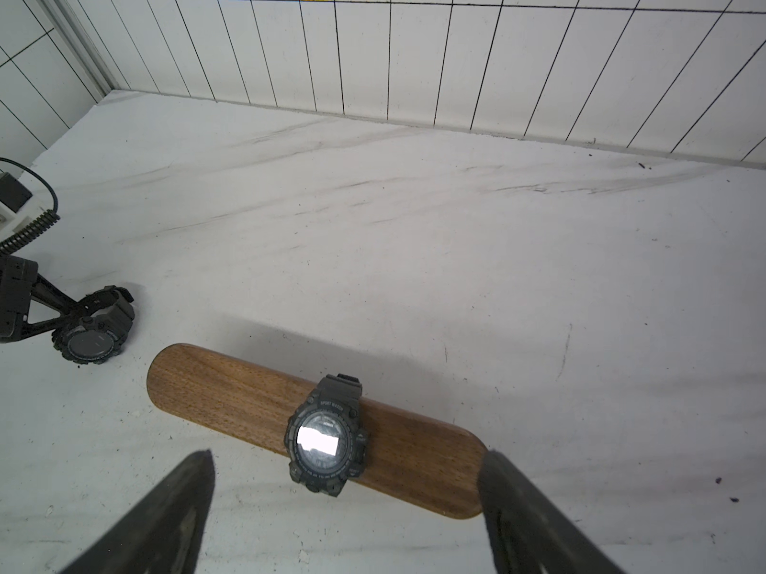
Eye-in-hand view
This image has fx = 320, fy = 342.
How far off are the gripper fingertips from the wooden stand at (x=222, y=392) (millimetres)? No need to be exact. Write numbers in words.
One hundred seventy millimetres
